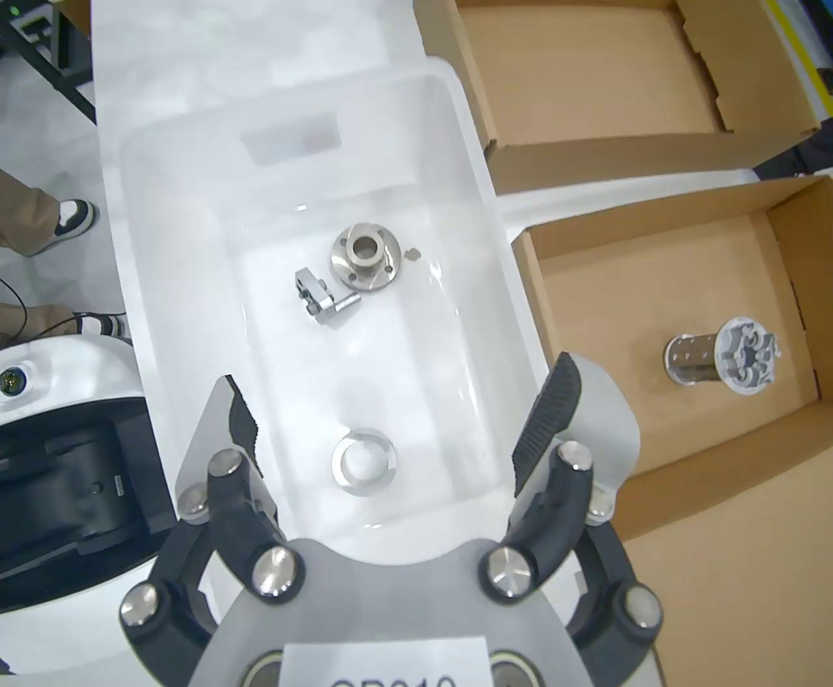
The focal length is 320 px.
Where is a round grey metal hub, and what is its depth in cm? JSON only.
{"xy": [366, 256], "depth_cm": 25.4}
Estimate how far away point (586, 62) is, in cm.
28.6
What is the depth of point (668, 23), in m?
0.295
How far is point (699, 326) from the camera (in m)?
0.272
